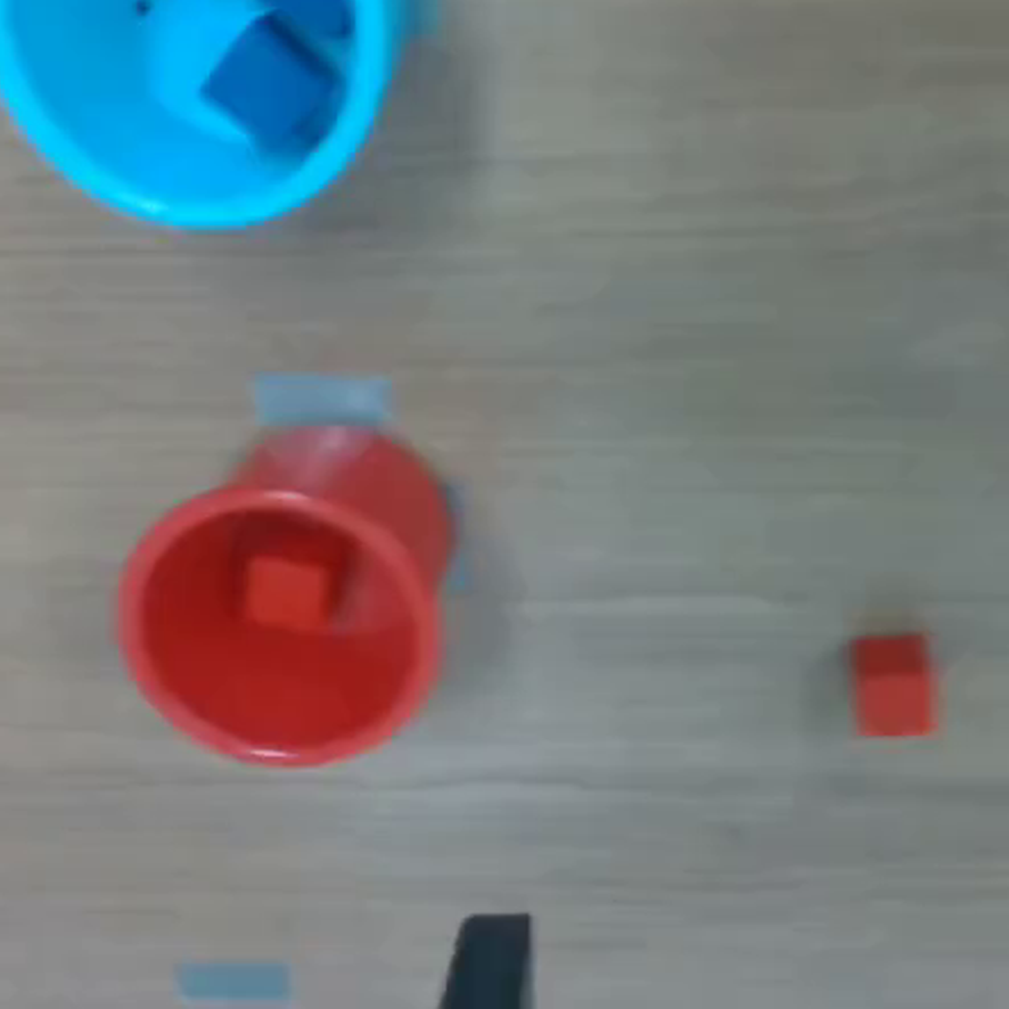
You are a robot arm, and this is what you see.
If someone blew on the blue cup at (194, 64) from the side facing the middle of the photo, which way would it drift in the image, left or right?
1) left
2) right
1) left
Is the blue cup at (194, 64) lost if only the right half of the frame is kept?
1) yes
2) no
1) yes
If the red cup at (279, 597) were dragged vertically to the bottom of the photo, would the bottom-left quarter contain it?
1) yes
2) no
1) yes
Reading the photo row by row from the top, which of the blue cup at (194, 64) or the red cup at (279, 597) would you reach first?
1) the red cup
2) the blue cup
2) the blue cup
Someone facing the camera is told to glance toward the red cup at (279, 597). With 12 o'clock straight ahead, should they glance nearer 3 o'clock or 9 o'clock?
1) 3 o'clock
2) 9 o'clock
1) 3 o'clock
